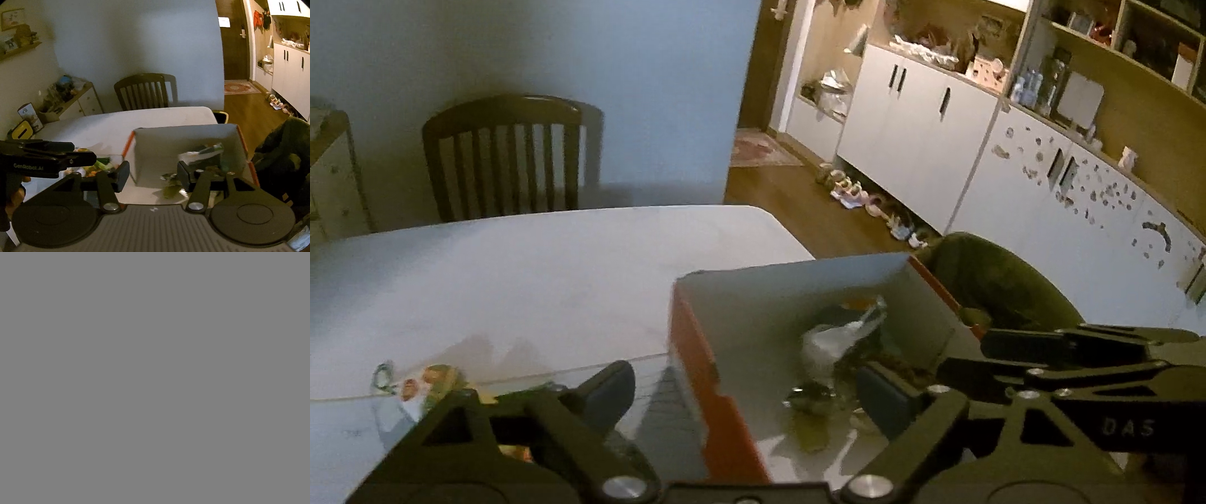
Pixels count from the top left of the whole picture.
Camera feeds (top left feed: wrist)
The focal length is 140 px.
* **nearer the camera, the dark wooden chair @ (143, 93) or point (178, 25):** point (178, 25)
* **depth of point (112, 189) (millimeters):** 71
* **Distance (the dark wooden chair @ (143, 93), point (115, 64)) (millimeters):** 373
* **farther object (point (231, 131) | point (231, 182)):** point (231, 131)
